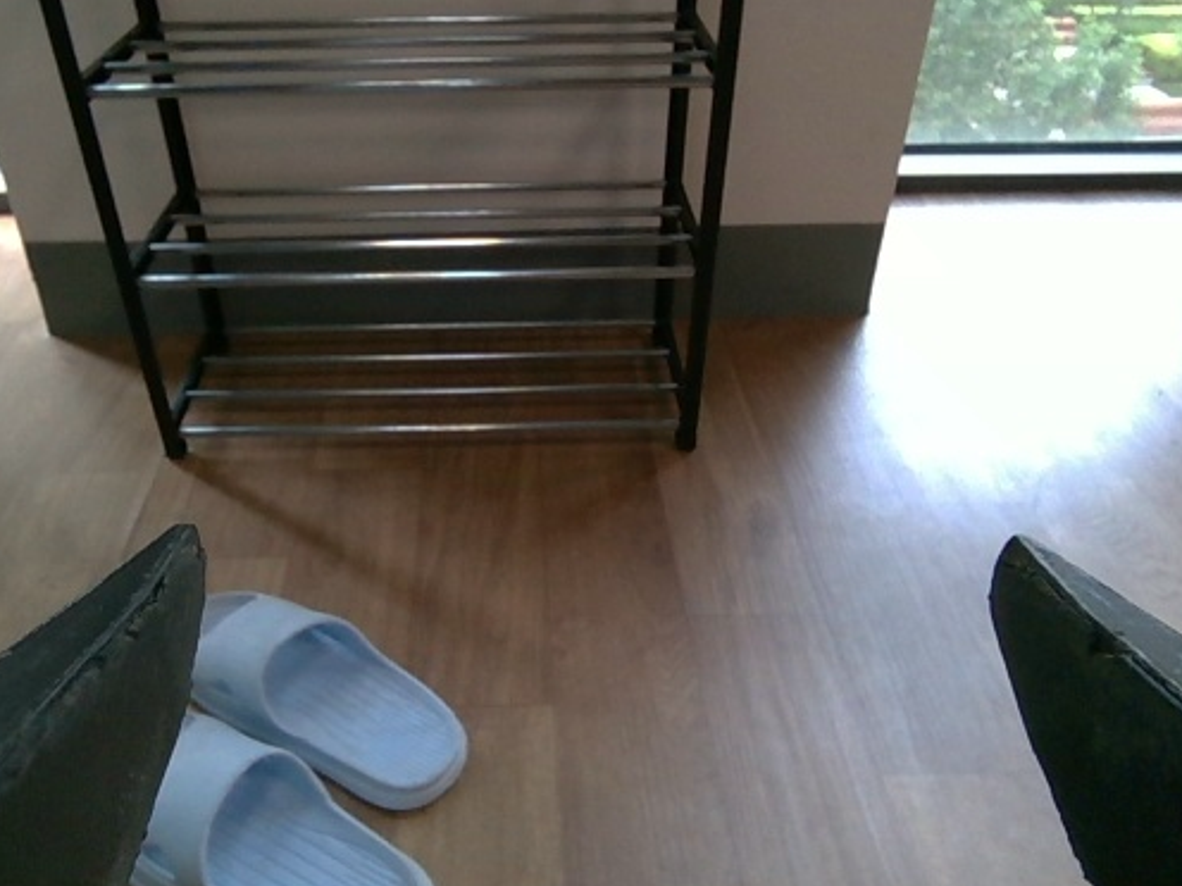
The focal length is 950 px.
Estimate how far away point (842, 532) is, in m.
0.803
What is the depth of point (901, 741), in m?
0.642
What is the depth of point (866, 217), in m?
1.042
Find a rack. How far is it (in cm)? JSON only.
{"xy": [439, 372], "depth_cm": 99.9}
